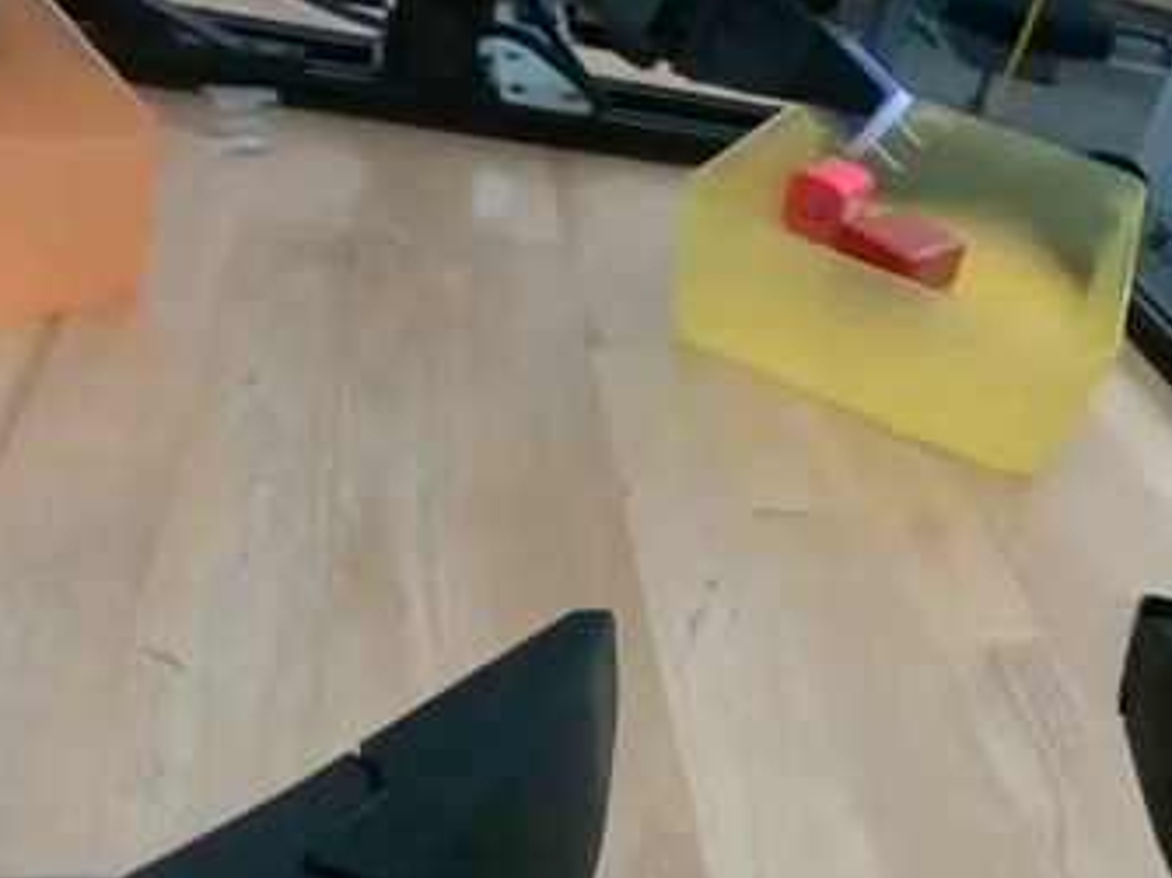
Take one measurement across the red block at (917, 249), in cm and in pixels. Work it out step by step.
Physical span ~ 6.3 cm
Edges: (849, 224), (961, 265)
Span in pixels = sqrt((961 - 849)**2 + (265 - 224)**2) = 119 px
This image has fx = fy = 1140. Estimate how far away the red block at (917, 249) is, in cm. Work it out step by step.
Distance = focal length * physical span / span in pixels = 1140 * 6.3 / 119 = 60.4 cm
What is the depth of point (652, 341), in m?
0.48
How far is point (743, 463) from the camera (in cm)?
42.5
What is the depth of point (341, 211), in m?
0.50
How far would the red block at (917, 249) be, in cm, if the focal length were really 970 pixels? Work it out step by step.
Distance = focal length * physical span / span in pixels = 970 * 6.3 / 119 = 51.4 cm
